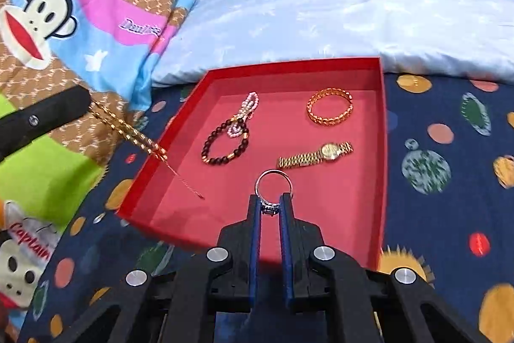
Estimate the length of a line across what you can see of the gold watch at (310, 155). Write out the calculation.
True size ≈ 8.0 cm
Edge pixels: (276, 162), (352, 147)
Size in pixels = √((352 − 276)² + (162 − 147)²) = 77 px
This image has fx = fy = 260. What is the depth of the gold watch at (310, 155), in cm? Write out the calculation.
Depth = focal length × true size ÷ size in pixels = 260 × 8.0 ÷ 77 = 27.0 cm
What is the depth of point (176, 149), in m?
0.312
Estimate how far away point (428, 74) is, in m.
0.303
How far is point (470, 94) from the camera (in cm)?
26.3
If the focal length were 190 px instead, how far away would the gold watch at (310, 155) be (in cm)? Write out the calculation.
Depth = focal length × true size ÷ size in pixels = 190 × 8.0 ÷ 77 = 19.7 cm
